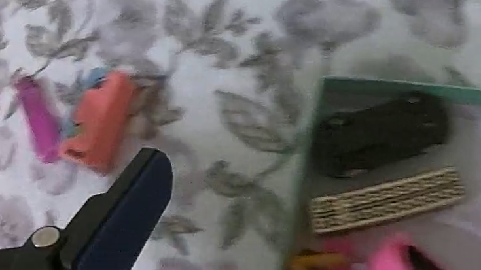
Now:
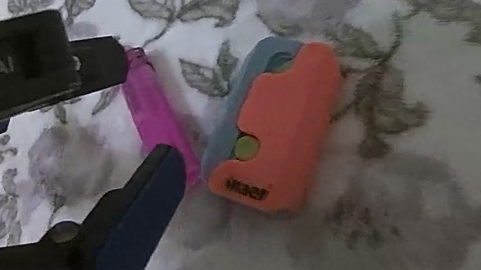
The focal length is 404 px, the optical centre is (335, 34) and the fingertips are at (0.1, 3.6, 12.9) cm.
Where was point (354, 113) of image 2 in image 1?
[143, 112]
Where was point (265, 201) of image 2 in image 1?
[84, 160]
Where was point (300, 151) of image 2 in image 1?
[105, 133]
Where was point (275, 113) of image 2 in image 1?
[92, 111]
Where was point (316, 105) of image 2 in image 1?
[117, 107]
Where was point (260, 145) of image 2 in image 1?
[82, 129]
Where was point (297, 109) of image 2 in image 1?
[103, 109]
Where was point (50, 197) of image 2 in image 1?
out of view
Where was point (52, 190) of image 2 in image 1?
out of view
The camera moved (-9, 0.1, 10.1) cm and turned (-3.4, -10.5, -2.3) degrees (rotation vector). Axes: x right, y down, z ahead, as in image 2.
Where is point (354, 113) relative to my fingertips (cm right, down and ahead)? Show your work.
Match in image 1: (143, 112)
Lens distortion: too large to triangulate
Estimated depth ≈ 16.1 cm
Right of the camera = (x - centre x) · depth / focal length = (354 - 335) · 16.1 / 404 = 0.8 cm
Down from the camera = (y - centre y) · depth / focal length = (113 - 34) · 16.1 / 404 = 3.1 cm
Offset = (right, down, depth) - fingertips = (0.8, 3.1, 16.1) - (0.1, 3.6, 12.9) = (0.7, -0.5, 3.2) cm
Would closing now pinch that exact spot? no
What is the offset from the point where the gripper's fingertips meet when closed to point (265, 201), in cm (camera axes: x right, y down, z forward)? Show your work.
Match in image 1: (84, 160)
Lens distortion: too large to triangulate
Estimated depth ≈ 12.7 cm
Right of the camera ≈ -2.4 cm
Down from the camera ≈ 5.7 cm
Offset = (right, down, depth) - fingertips = (-2.4, 5.7, 12.7) - (0.1, 3.6, 12.9) = (-2.5, 2.1, -0.2) cm
Would closing now pinch that exact spot? no
